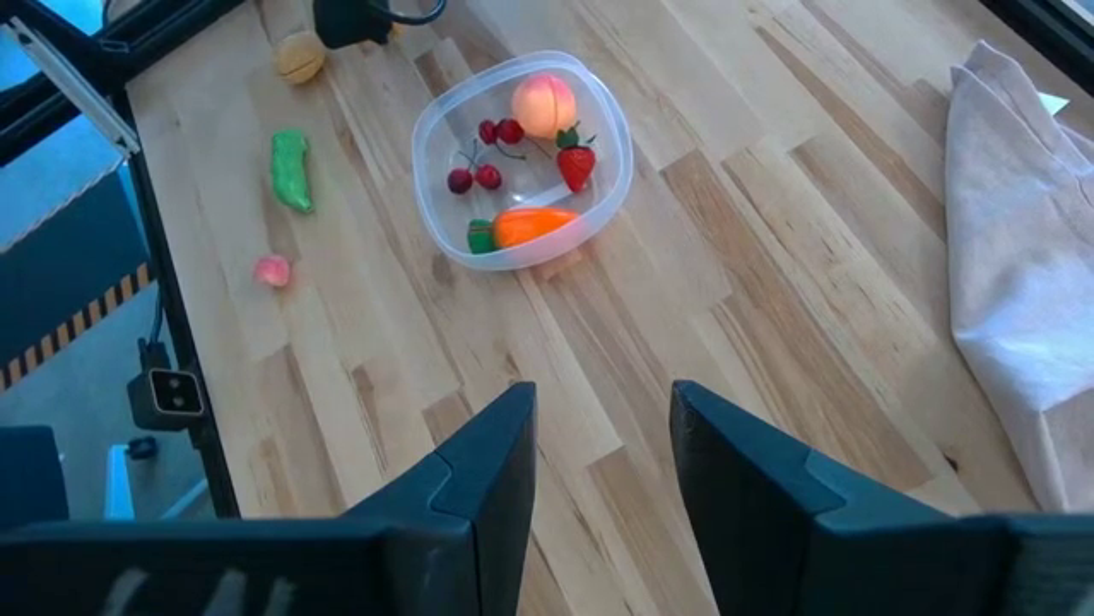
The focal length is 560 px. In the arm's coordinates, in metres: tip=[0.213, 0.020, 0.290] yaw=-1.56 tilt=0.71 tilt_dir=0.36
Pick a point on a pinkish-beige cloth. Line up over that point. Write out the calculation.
Pinkish-beige cloth: pixel (1023, 257)
Spot straight below the gripper: (696, 461)
Gap right in the image ≈ 0.221 m
Gap up in the image ≈ 0.129 m
Image right, in the arm's axes = (cos(yaw), sin(yaw)) = (cos(-1.56), sin(-1.56)) = (0.011, -1.000)
Image up, in the arm's axes = (-sin(yaw), cos(yaw)) = (1.000, 0.011)
Move = gap right * image right + gap up * image up = 0.221 * (0.011, -1.000) + 0.129 * (1.000, 0.011) = (0.131, -0.220) m
New position = tip + move = (0.213, 0.020) + (0.131, -0.220) = (0.344, -0.200) m
Length of the move = sqrt(0.131^2 + (-0.220)^2) = 0.256 m
Lined up already (within 0.02 m)? 0.256 >= 0.02, so no
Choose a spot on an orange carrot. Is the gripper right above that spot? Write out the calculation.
Orange carrot: pixel (534, 223)
Spot straight below the gripper: (696, 461)
Gap right in the image ≈ -0.112 m
Gap up in the image ≈ 0.181 m
Image right, in the arm's axes = (cos(yaw), sin(yaw)) = (cos(-1.56), sin(-1.56)) = (0.011, -1.000)
Image up, in the arm's axes = (-sin(yaw), cos(yaw)) = (1.000, 0.011)
Move = gap right * image right + gap up * image up = -0.112 * (0.011, -1.000) + 0.181 * (1.000, 0.011) = (0.180, 0.114) m
New position = tip + move = (0.213, 0.020) + (0.180, 0.114) = (0.393, 0.134) m
Length of the move = sqrt(0.180^2 + 0.114^2) = 0.213 m
Lined up (within 0.02 m)? 0.213 >= 0.02, so no
